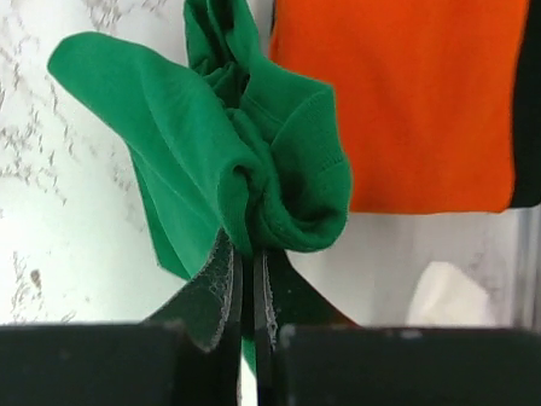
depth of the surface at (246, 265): 4.4 in
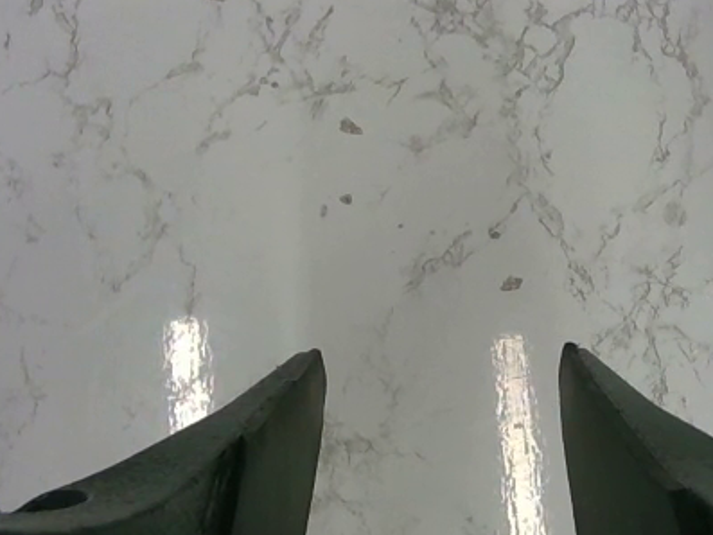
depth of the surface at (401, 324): 12.7 in
